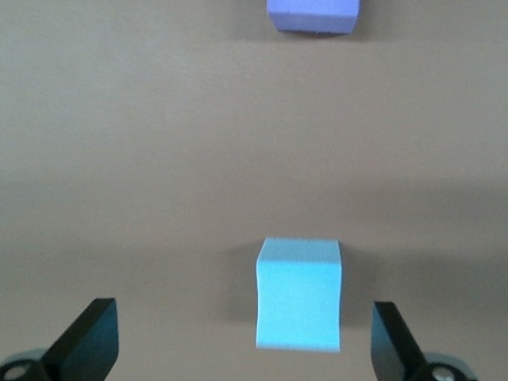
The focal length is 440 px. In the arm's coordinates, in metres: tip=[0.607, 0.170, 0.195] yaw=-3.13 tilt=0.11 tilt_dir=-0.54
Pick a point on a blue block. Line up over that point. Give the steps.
Blue block: at (299, 269)
Where the gripper would land: (284, 211)
Offset right in the image ≈ 0.014 m
Offset up in the image ≈ -0.029 m
Image right, in the arm's axes = (cos(yaw), sin(yaw)) = (cos(-3.13), sin(-3.13)) = (-1.000, -0.012)
Image up, in the arm's axes = (-sin(yaw), cos(yaw)) = (0.012, -1.000)
Move = offset right × image right + offset up × image up = 0.014 × (-1.000, -0.012) + (-0.029) × (0.012, -1.000) = (-0.014, 0.029) m
Target = tip + move = (0.607, 0.170) + (-0.014, 0.029) = (0.593, 0.199) m
Distance to move = √((-0.014)² + 0.029²) = 0.032 m
Lined up before the move (within 0.02 m)? 0.032 ≥ 0.02, so no
